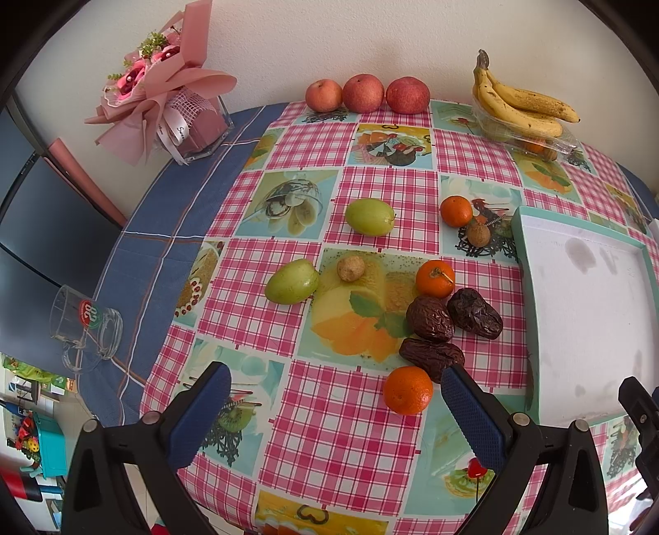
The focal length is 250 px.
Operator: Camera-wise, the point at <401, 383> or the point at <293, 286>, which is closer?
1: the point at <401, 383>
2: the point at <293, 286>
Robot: 1
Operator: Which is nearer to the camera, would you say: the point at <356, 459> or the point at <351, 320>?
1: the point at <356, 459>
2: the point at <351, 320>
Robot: 1
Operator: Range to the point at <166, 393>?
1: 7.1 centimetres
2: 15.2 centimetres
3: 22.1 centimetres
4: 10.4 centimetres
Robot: 3
